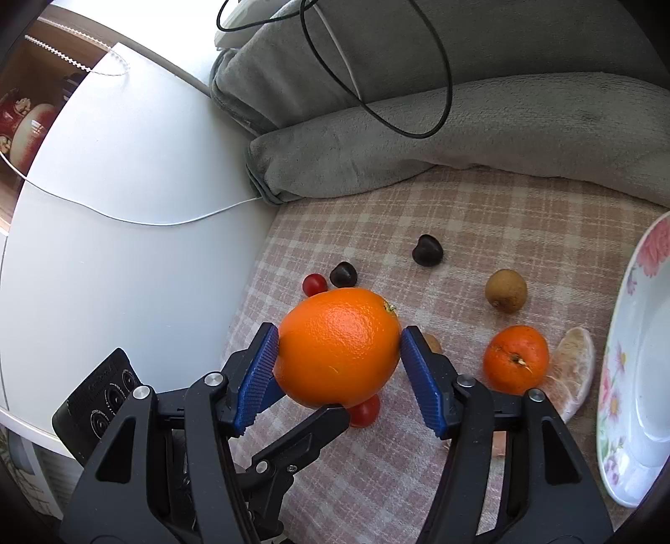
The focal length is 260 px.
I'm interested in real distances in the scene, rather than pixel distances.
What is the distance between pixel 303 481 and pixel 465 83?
0.367 m

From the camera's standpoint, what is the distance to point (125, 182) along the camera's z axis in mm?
239

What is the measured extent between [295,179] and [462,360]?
271 mm

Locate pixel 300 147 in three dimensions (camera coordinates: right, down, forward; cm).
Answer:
(-4.3, -13.9, 28.1)

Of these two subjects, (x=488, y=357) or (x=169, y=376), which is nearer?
(x=488, y=357)

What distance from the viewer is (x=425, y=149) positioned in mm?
186

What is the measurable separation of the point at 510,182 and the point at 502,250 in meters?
0.061

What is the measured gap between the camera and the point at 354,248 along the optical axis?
25.3 centimetres

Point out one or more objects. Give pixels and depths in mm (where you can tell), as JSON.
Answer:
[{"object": "orange", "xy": [339, 347], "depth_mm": 107}, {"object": "seemingly empty plate", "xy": [628, 377]}]

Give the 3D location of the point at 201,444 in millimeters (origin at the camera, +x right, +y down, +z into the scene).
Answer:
(-34, 46, 47)

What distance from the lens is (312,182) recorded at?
0.301m

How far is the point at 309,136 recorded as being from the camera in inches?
10.64

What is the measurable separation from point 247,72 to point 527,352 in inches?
13.94

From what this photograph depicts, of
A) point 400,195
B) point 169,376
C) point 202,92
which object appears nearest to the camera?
point 400,195

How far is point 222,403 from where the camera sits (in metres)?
0.068

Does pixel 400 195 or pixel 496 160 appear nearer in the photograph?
pixel 496 160

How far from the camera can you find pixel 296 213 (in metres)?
0.351

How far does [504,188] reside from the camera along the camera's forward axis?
17.0 cm
